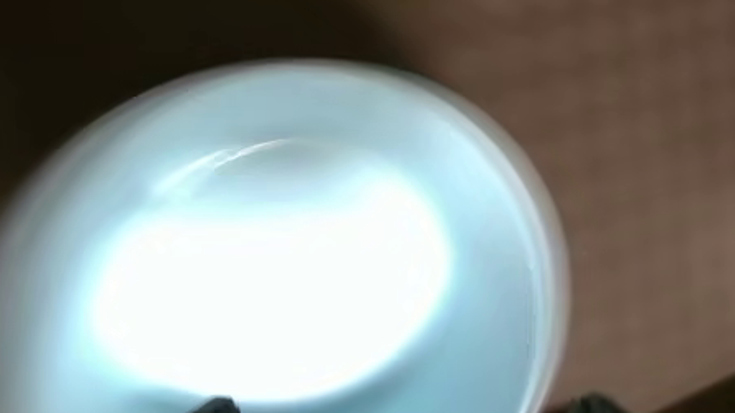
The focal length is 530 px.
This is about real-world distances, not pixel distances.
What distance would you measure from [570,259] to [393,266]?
0.224 ft

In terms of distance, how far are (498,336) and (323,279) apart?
0.062m

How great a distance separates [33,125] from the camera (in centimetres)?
13.8

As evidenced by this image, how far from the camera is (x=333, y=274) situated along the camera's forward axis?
0.164 m

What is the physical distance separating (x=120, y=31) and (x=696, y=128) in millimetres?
197

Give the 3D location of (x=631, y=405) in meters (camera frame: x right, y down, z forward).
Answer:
(0.108, 0.082, 0.207)

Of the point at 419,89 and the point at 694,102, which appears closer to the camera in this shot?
the point at 419,89

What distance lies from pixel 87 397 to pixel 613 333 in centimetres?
18.1

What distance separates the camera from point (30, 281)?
14.3 cm

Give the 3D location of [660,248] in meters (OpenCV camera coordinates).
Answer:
(0.115, 0.016, 0.199)

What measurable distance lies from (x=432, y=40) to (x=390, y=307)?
0.277 feet

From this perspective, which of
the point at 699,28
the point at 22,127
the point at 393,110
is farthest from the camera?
the point at 699,28

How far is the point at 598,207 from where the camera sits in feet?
0.619

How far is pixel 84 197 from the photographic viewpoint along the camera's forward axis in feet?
0.471

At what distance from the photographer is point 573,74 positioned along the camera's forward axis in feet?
0.586

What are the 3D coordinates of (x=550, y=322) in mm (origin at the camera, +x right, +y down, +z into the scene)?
(68, 43, 190)

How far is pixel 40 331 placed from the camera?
145 mm

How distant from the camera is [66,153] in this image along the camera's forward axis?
0.463 ft

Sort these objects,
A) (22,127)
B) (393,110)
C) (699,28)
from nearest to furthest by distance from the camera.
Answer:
(22,127), (393,110), (699,28)

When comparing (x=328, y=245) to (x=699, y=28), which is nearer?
(x=328, y=245)

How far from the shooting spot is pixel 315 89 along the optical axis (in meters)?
0.154

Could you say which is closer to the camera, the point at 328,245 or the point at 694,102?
the point at 328,245

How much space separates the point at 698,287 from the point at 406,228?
5.20 inches
